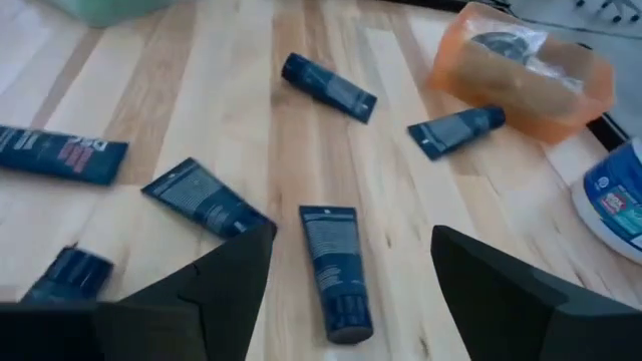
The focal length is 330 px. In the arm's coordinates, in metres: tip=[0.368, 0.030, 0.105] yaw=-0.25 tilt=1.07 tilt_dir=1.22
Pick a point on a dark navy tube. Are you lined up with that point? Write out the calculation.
Dark navy tube: pixel (328, 222)
Spot straight below the gripper: (303, 337)
Gap right in the picture ≈ 0.014 m
Gap up in the picture ≈ 0.079 m
Picture right, in the arm's axes = (cos(yaw), sin(yaw)) = (cos(-0.25), sin(-0.25)) = (0.969, -0.247)
Picture up, in the arm's axes = (-sin(yaw), cos(yaw)) = (0.247, 0.969)
Move = gap right × picture right + gap up × picture up = 0.014 × (0.969, -0.247) + 0.079 × (0.247, 0.969) = (0.033, 0.073) m
New position = tip + move = (0.368, 0.030) + (0.033, 0.073) = (0.401, 0.103) m
Distance to move = √(0.033² + 0.073²) = 0.080 m
Lined up (within 0.02 m)? 0.080 ≥ 0.02, so no
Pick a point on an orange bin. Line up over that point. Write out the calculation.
Orange bin: pixel (549, 86)
Spot straight below the gripper: (303, 337)
Gap right in the picture ≈ 0.237 m
Gap up in the picture ≈ 0.236 m
Picture right, in the arm's axes = (cos(yaw), sin(yaw)) = (cos(-0.25), sin(-0.25)) = (0.969, -0.247)
Picture up, in the arm's axes = (-sin(yaw), cos(yaw)) = (0.247, 0.969)
Move = gap right × picture right + gap up × picture up = 0.237 × (0.969, -0.247) + 0.236 × (0.247, 0.969) = (0.288, 0.170) m
New position = tip + move = (0.368, 0.030) + (0.288, 0.170) = (0.656, 0.200) m
Distance to move = √(0.288² + 0.170²) = 0.334 m
Lined up already (within 0.02 m)? 0.334 ≥ 0.02, so no
